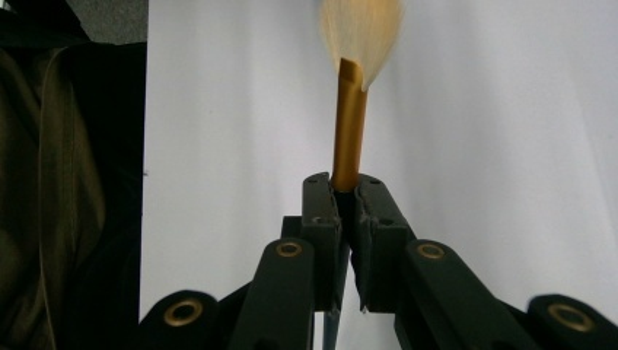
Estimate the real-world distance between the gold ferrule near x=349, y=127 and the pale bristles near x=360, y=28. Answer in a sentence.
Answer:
The segment joining the gold ferrule and the pale bristles has a length of 2.6 cm.
